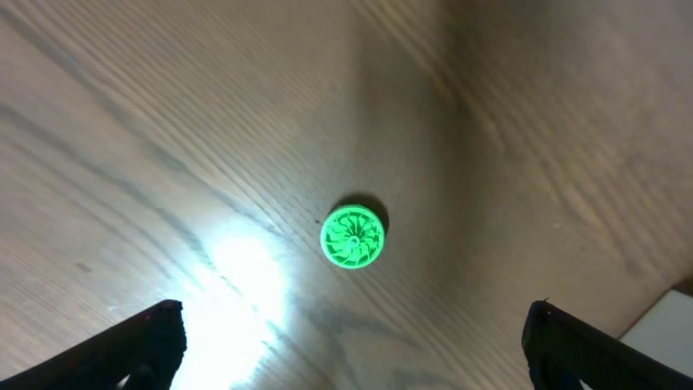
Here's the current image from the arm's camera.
the green toy physical width: 2.0 inches
the green toy distance from lens: 11.1 inches
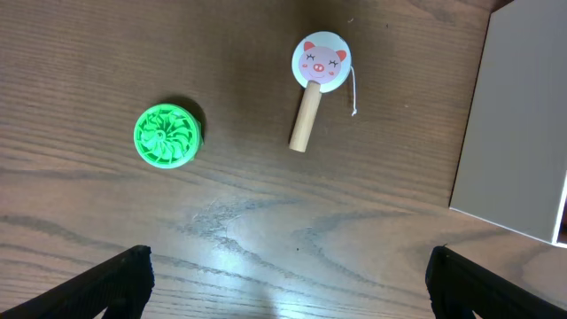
the white face disc physical width: 1.9 inches
the green toy distance from lens: 9.0 inches
